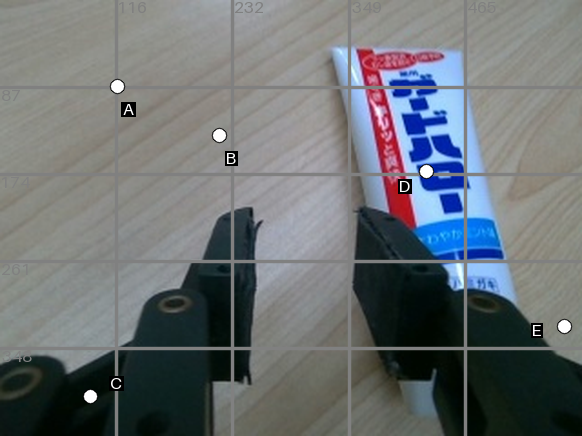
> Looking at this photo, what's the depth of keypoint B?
approx. 17.3 cm
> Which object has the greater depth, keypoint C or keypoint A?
keypoint A
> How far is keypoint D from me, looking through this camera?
approx. 13.9 cm
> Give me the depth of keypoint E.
approx. 15.4 cm
